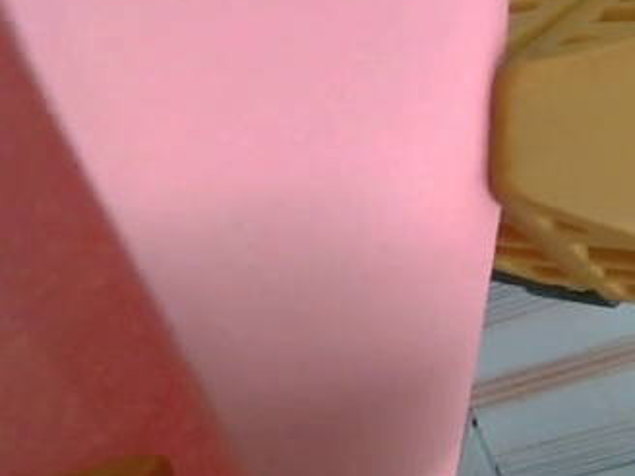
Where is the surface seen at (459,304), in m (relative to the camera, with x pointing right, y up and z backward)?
(0.018, -0.008, -0.092)

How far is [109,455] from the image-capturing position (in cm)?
9.0

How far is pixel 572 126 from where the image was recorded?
84 millimetres

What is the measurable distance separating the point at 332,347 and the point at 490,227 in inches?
1.07

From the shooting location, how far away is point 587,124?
84 mm

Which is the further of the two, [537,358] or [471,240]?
[537,358]

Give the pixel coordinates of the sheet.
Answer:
(171, 130)

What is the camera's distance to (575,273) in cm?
10.8

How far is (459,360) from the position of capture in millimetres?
95

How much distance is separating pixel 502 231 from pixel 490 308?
0.66m

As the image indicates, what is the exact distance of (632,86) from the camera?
0.08 meters

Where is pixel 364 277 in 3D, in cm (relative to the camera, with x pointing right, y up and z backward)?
(0.5, -0.4, -8.1)

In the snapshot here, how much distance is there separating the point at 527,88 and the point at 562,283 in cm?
4.4

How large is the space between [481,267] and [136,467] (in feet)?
0.15

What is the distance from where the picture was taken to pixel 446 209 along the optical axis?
87 millimetres

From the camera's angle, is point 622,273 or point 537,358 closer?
point 622,273

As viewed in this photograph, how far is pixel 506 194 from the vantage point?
0.284 ft
